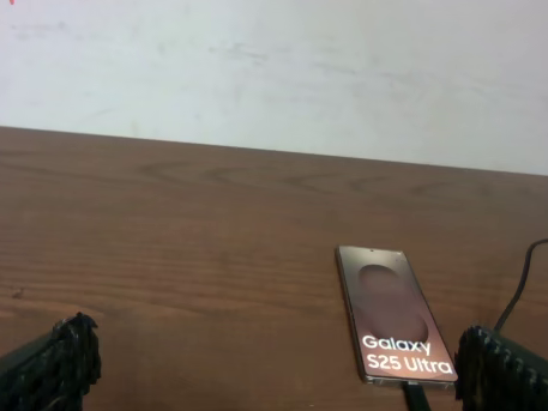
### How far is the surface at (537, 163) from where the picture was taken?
About 733 millimetres

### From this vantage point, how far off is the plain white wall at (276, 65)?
About 558 millimetres

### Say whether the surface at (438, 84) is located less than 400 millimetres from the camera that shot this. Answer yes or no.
No

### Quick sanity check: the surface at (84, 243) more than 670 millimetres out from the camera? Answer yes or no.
No

